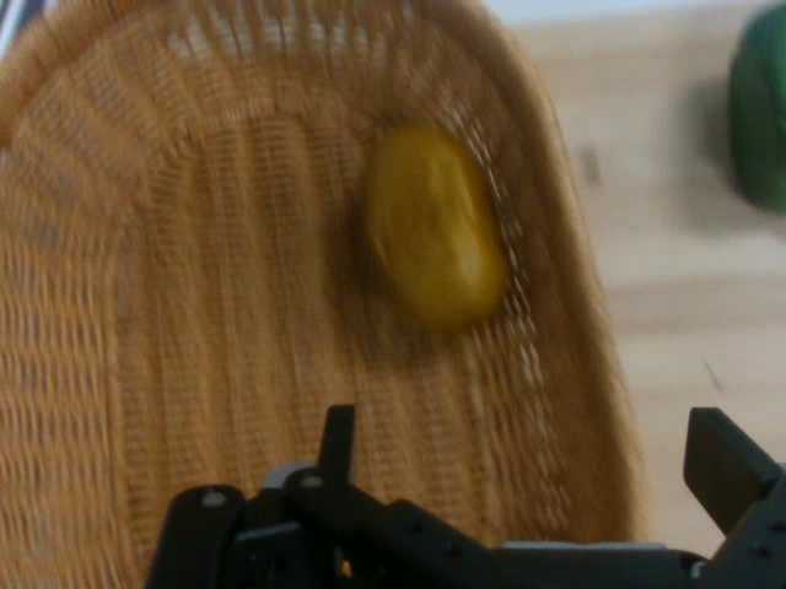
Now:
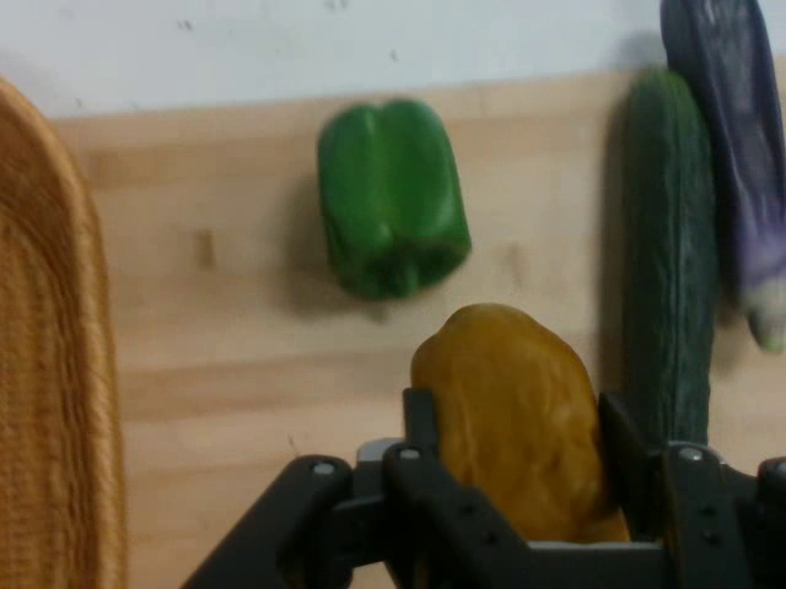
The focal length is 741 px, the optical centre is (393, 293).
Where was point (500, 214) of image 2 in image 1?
out of view
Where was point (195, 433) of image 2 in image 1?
hidden
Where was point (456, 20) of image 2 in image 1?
out of view
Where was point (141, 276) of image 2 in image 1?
hidden
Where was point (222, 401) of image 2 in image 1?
[623, 320]
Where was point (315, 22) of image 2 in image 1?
out of view
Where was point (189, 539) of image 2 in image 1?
hidden
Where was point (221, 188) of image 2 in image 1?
[601, 104]
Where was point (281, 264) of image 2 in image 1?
[673, 181]
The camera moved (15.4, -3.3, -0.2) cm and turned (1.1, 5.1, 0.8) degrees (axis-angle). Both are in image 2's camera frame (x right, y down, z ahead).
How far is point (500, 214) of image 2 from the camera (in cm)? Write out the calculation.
Same point in image 1: out of view, so can't triangulate
Depth ≈ 37.2 cm
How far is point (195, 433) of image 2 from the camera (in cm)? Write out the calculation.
Same point in image 1: hidden, so can't triangulate
Depth ≈ 34.5 cm
